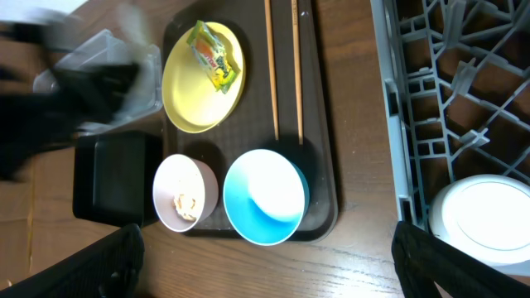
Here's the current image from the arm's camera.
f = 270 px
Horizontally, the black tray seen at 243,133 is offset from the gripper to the left.
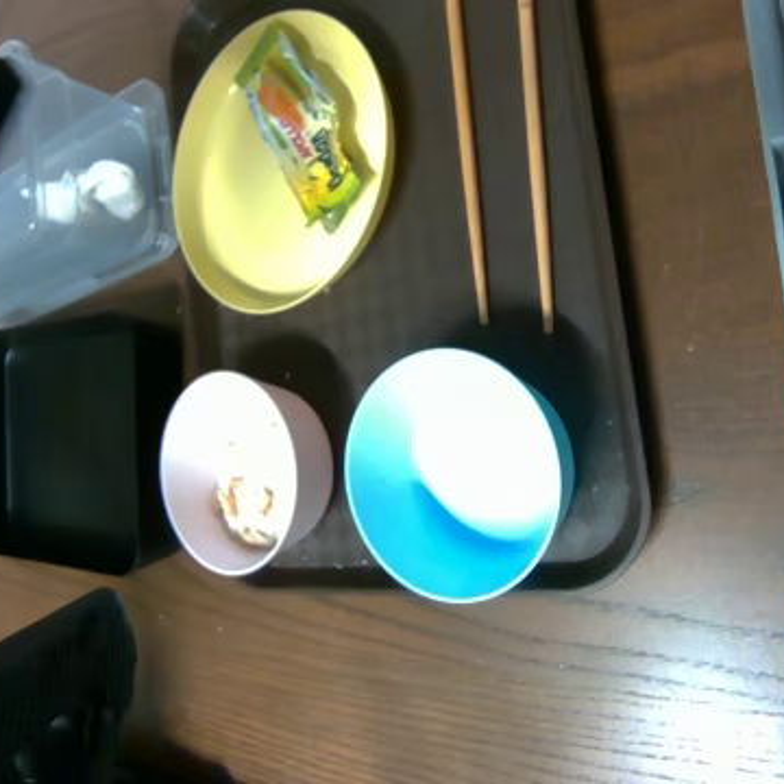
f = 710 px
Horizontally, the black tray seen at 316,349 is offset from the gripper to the left.
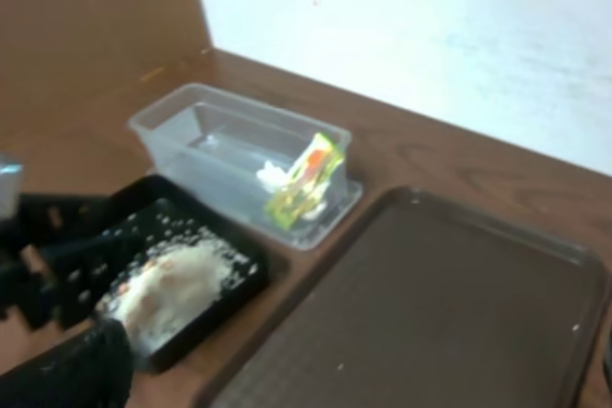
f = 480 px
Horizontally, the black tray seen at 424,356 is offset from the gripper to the right.
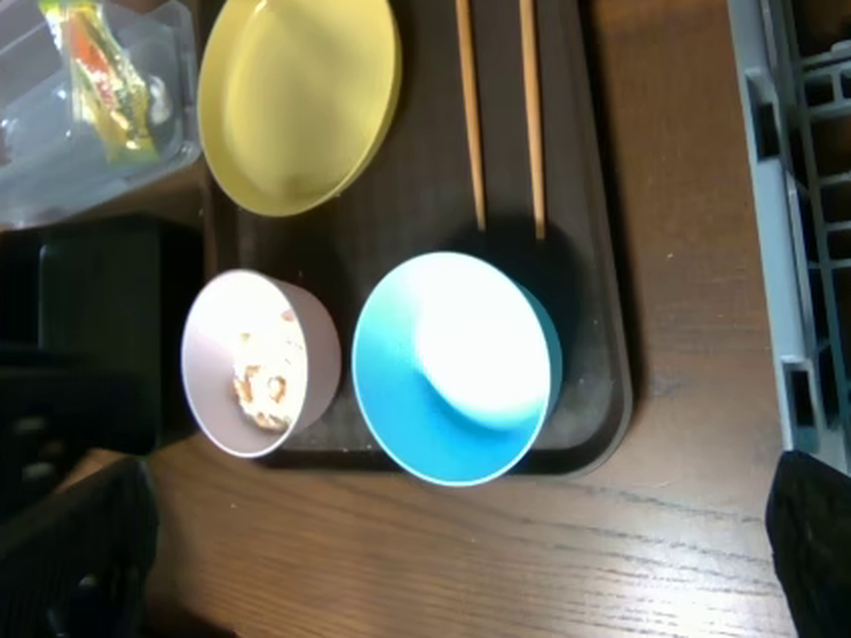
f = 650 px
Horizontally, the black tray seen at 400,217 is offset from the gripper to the left.
